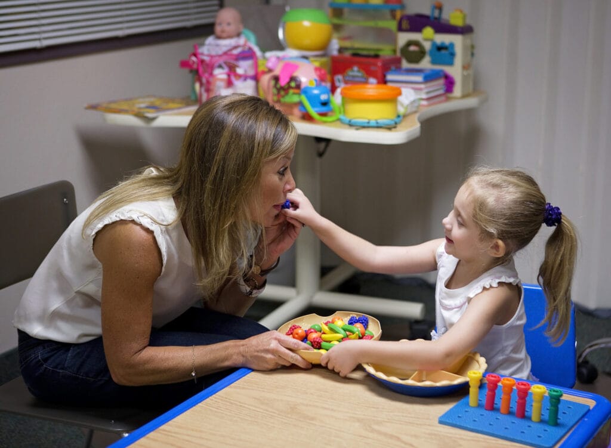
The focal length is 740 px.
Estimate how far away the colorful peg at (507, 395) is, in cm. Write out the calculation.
Edge pixels: (508, 377), (506, 414)
Real span ≈ 5.4 cm
Span in the image = √((508 - 506)² + (414 - 377)²) = 37 px
Distance = focal length × real span / span in the image = 740 × 5.4 / 37 = 108.0 cm
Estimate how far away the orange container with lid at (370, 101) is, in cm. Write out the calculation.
Edge pixels: (340, 93), (401, 93)
Real span ≈ 19.4 cm
Span in the image = 401 - 340 = 61 px
Distance = focal length × real span / span in the image = 740 × 19.4 / 61 = 235.3 cm
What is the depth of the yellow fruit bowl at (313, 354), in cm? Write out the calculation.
Edge pixels: (296, 352), (377, 319)
Real span ≈ 16.9 cm
Span in the image = √((377 - 296)² + (352 - 319)²) = 87 px
Distance = focal length × real span / span in the image = 740 × 16.9 / 87 = 143.7 cm
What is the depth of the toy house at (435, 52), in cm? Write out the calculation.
Edge pixels: (454, 9), (454, 97)
Real span ≈ 32.9 cm
Span in the image = 97 - 9 = 88 px
Distance = focal length × real span / span in the image = 740 × 32.9 / 88 = 276.7 cm
